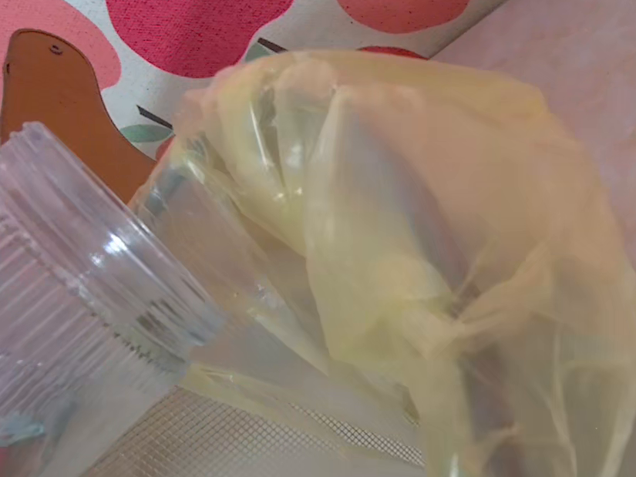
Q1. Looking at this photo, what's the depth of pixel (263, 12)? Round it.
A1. ~51 cm

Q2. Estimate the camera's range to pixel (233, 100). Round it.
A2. ~17 cm

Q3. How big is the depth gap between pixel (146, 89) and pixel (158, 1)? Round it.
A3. ~9 cm

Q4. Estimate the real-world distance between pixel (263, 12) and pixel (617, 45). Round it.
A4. ~31 cm

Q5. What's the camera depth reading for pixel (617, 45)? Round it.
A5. ~36 cm

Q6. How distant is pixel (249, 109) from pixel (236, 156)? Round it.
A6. ~2 cm

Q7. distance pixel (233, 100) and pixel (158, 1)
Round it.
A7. ~38 cm

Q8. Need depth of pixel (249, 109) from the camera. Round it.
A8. ~16 cm

